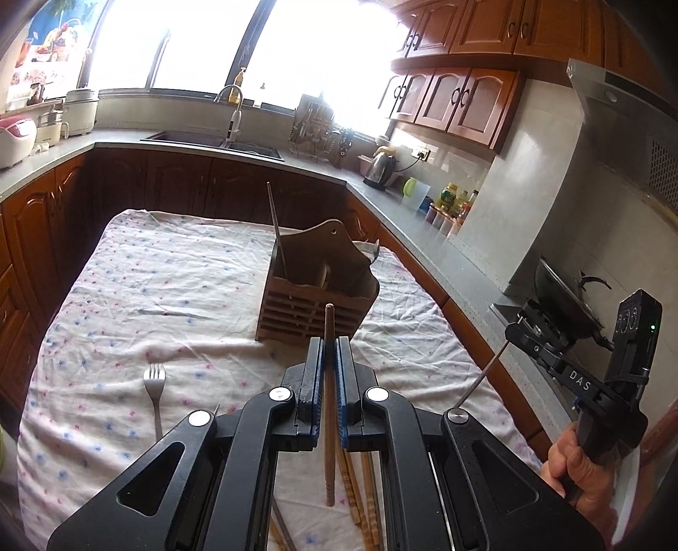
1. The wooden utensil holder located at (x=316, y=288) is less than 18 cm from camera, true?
No.
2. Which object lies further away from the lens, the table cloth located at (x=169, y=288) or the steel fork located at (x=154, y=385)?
The table cloth.
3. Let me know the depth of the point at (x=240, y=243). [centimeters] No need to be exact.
56 cm.
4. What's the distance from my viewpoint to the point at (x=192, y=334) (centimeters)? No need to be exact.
33 cm.
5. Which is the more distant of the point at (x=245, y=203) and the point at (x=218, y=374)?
The point at (x=245, y=203).
